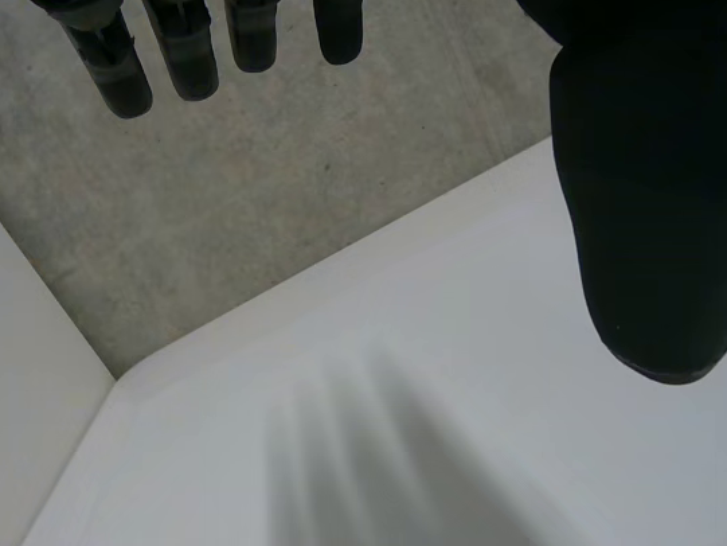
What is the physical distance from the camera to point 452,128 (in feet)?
2.190

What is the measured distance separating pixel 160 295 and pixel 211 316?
0.221 feet

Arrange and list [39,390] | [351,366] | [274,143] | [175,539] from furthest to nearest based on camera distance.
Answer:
[274,143] > [39,390] > [351,366] > [175,539]

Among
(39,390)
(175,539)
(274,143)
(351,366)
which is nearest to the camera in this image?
(175,539)

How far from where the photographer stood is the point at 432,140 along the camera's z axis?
2.187 ft

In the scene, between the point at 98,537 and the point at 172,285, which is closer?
the point at 98,537

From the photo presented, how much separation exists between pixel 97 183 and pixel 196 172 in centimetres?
11.3

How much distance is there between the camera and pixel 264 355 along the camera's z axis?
465 millimetres

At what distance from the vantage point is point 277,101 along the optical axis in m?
0.620

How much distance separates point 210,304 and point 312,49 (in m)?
0.334

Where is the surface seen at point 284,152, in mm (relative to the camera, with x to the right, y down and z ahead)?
(-96, -146, 636)

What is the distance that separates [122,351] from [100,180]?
8.32 inches

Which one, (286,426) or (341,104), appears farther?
(341,104)

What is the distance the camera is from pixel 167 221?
630 mm

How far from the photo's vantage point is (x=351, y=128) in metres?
0.644

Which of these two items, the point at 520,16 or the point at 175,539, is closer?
the point at 175,539

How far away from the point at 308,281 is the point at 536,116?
0.370 m

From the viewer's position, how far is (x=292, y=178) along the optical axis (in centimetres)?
64.5

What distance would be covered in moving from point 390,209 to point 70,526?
18.51 inches

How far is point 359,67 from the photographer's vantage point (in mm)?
628

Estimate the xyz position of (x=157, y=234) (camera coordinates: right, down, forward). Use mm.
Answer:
(-248, -46, 632)

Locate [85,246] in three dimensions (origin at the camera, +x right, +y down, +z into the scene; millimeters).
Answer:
(-330, -31, 619)

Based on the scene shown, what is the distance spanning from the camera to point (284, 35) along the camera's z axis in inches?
23.73
